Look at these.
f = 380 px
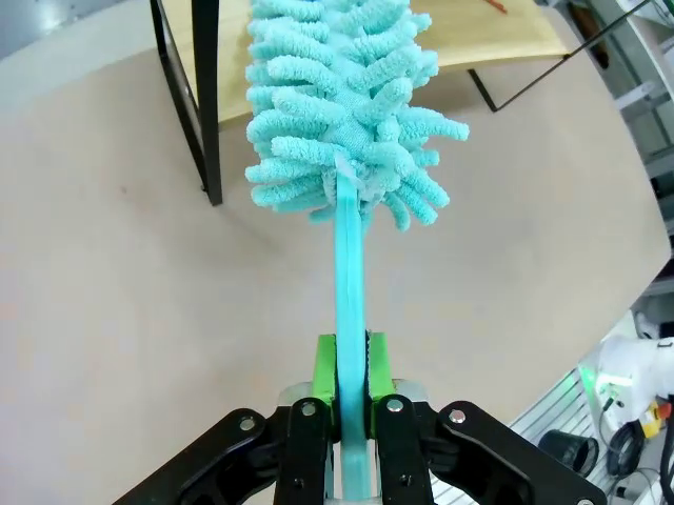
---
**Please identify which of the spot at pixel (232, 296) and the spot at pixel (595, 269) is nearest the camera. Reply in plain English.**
The closer one is the spot at pixel (232, 296).

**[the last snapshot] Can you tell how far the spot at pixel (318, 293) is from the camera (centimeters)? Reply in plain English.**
Somewhere near 38.7 centimetres.

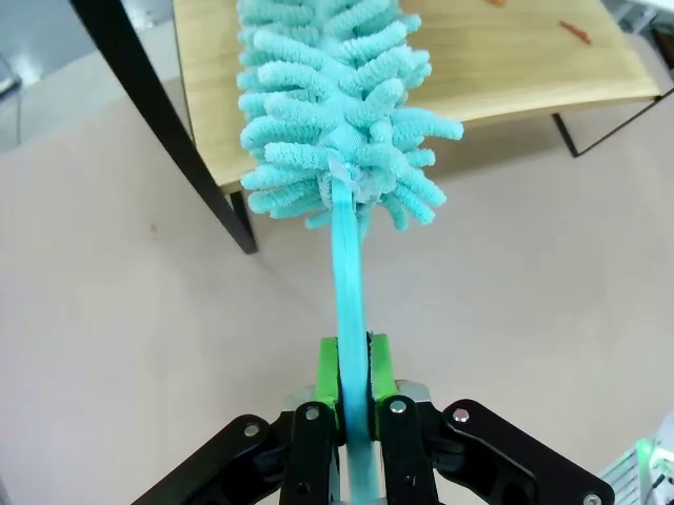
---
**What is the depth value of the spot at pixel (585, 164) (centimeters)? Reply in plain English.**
Roughly 41.1 centimetres from the viewpoint.

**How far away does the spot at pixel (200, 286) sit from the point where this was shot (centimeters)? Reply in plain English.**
It's about 33.9 centimetres away.

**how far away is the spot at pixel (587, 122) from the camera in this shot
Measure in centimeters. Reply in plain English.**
It's 42.5 centimetres away.

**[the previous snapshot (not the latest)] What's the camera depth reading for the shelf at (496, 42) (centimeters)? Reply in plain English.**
Around 30.3 centimetres.

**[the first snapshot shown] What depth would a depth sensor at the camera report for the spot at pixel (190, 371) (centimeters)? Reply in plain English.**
33.9 centimetres or so.

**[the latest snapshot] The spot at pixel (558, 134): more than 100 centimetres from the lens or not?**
No.

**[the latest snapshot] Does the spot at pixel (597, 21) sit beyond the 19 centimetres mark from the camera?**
Yes.

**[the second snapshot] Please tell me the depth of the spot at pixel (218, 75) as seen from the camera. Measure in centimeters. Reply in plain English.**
Approximately 20.2 centimetres.

